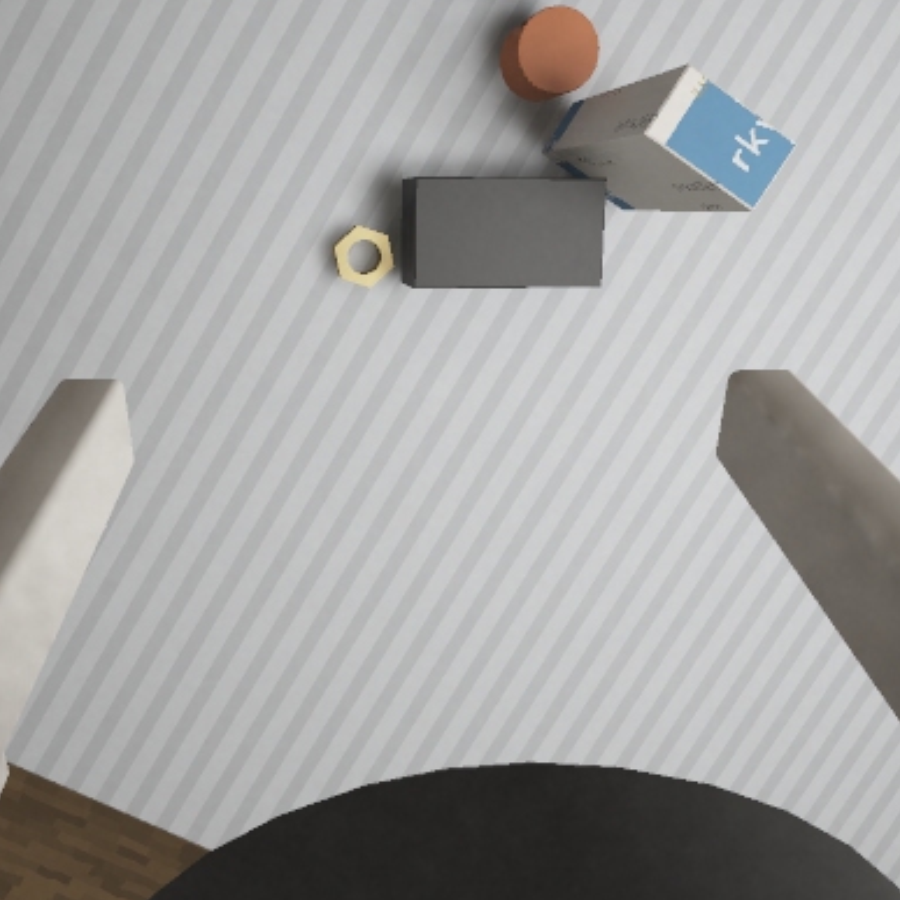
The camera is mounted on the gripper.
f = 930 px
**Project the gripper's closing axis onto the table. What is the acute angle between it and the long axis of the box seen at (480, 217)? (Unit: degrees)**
1

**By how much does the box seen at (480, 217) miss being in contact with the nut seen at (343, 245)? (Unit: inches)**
0.2

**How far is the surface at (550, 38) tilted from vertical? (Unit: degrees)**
90

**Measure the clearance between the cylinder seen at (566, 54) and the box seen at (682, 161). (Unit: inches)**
0.3

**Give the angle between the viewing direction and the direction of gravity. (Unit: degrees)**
19

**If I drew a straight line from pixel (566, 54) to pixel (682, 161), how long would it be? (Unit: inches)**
4.1

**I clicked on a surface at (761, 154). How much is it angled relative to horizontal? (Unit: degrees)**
0

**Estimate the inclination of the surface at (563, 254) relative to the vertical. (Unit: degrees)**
90

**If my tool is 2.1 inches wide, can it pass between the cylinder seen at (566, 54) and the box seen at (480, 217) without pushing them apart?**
No

